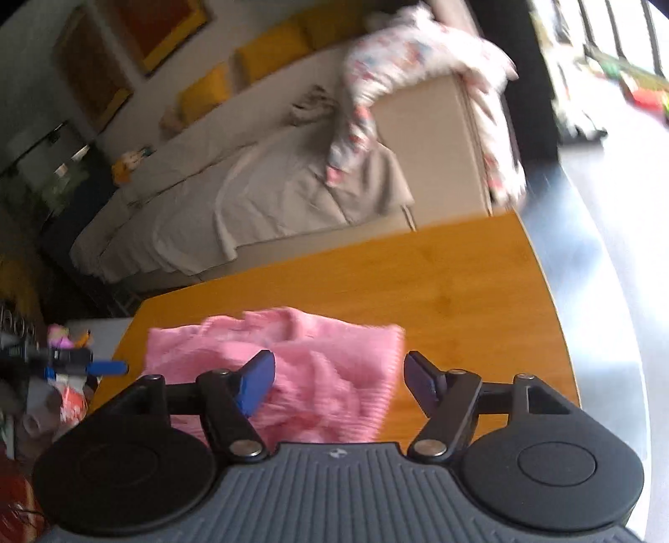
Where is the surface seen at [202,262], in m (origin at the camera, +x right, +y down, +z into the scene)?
(-0.572, -0.096, 1.230)

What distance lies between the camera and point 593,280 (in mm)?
681

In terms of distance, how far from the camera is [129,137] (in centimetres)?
184.9

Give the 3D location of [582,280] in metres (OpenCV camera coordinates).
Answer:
(0.708, -0.015, 0.703)

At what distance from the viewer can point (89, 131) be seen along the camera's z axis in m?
1.875

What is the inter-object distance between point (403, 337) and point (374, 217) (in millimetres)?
678

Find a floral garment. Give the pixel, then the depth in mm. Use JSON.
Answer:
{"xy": [397, 70], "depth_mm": 531}

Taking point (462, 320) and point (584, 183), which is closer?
point (462, 320)

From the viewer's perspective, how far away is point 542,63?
74.5cm

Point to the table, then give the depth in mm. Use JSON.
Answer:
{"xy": [460, 292], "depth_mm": 225}

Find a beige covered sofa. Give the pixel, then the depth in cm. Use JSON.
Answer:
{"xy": [251, 200], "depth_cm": 95.0}

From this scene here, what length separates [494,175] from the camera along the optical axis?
70.4 cm

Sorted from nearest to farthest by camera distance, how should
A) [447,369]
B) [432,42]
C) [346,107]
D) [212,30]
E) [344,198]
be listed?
[447,369]
[432,42]
[346,107]
[344,198]
[212,30]

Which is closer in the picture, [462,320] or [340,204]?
[462,320]

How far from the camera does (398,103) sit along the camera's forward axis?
606 millimetres

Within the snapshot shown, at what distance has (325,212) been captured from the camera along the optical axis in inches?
34.92

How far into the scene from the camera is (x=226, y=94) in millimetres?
1442

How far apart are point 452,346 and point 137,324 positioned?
468mm

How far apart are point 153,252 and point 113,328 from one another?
0.663 meters
